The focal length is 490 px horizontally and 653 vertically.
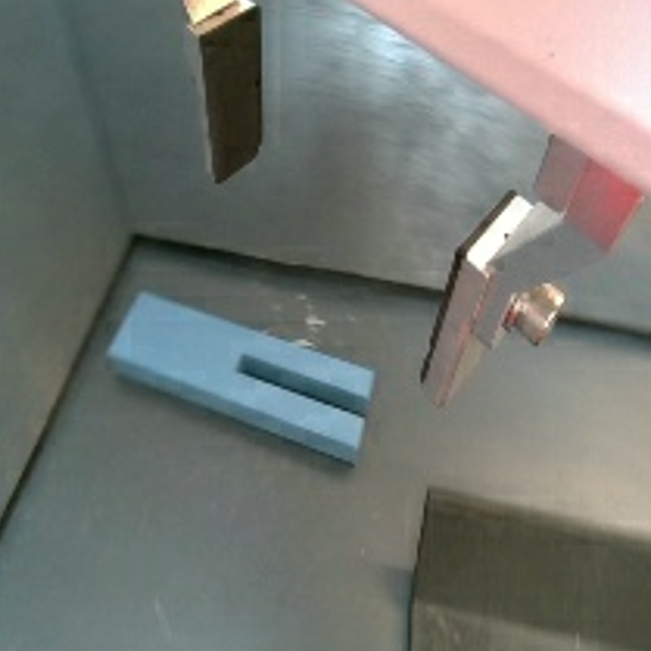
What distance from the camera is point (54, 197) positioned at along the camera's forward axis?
11.43 inches

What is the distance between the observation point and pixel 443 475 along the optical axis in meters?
0.26

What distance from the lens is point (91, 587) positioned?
22.4cm

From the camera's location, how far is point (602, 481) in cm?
26.7

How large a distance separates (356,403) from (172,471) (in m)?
0.10

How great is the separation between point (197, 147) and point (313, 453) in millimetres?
171

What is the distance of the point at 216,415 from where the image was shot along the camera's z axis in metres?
0.28

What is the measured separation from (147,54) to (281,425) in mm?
209

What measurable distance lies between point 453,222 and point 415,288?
1.50 inches

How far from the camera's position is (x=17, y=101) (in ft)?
0.93

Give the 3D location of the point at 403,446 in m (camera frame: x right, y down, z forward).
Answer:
(0.043, 0.051, 0.271)

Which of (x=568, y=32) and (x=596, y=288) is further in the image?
(x=596, y=288)

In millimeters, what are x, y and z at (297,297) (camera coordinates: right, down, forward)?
(-19, -14, 322)

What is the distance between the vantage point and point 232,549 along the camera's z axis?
238mm

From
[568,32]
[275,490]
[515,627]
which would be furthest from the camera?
[275,490]

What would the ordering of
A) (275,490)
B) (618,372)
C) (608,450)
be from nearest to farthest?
(275,490) < (608,450) < (618,372)

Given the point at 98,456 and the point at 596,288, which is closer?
the point at 98,456

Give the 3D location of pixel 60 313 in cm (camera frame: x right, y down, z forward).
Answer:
(-15.6, -0.6, 27.8)

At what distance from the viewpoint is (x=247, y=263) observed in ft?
1.10

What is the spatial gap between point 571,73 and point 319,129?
0.868 feet

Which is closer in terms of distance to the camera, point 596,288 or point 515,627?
point 515,627

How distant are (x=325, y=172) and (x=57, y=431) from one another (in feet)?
0.65

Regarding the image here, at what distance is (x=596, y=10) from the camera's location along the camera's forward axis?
0.06 m
